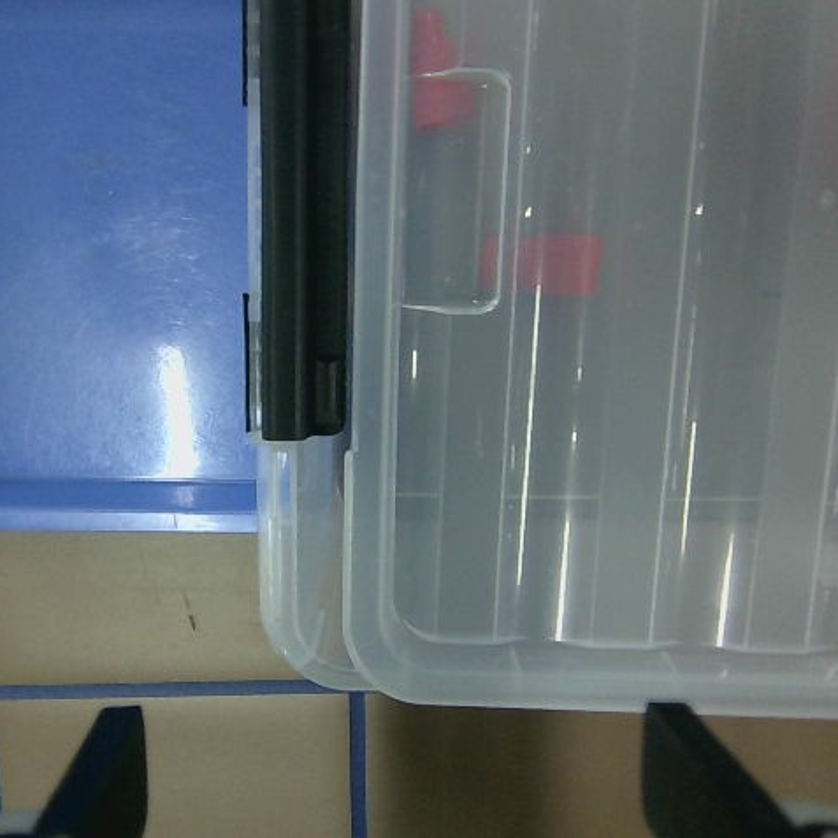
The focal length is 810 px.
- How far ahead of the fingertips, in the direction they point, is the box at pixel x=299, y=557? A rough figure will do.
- About 16 cm.
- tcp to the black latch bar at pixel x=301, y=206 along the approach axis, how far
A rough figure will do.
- About 15 cm.
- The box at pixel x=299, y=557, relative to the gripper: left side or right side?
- Left.
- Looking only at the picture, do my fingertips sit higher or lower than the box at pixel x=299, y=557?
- Lower.
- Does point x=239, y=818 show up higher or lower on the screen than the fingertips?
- Lower.
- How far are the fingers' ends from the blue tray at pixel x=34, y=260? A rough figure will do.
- About 39 cm.
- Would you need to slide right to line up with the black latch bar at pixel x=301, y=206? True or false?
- False.
